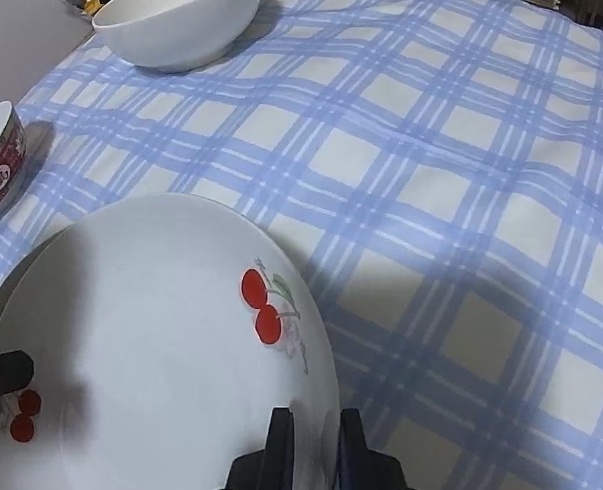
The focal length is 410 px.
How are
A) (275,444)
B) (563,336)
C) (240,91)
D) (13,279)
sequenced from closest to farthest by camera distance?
1. (275,444)
2. (563,336)
3. (13,279)
4. (240,91)

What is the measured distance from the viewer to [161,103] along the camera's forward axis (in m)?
0.277

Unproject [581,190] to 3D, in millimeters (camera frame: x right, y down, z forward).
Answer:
(143, -34, 178)

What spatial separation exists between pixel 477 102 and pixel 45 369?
0.278 meters

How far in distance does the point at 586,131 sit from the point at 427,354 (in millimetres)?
169

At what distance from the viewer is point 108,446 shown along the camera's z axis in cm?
15.2

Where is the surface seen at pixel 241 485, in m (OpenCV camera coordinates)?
(-0.014, 0.053, 0.081)

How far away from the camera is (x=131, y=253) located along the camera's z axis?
173 mm

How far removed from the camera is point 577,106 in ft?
0.691

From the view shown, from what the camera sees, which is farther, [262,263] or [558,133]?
[558,133]

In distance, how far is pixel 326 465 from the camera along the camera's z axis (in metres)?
0.108

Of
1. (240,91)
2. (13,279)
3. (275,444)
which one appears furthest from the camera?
(240,91)

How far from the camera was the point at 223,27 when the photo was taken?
0.268 m

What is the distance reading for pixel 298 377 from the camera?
127 millimetres

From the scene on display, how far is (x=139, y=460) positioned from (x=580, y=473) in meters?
0.184

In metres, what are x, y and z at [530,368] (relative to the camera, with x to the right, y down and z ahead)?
(0.094, 0.048, 0.146)

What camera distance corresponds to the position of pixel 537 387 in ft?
0.465

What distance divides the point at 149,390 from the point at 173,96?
0.686 ft

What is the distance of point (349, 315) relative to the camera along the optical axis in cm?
17.3

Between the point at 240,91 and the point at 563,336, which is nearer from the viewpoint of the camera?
the point at 563,336

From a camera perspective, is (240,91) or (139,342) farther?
(240,91)

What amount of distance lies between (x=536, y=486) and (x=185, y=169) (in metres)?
0.239

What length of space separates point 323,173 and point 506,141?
10.3 centimetres
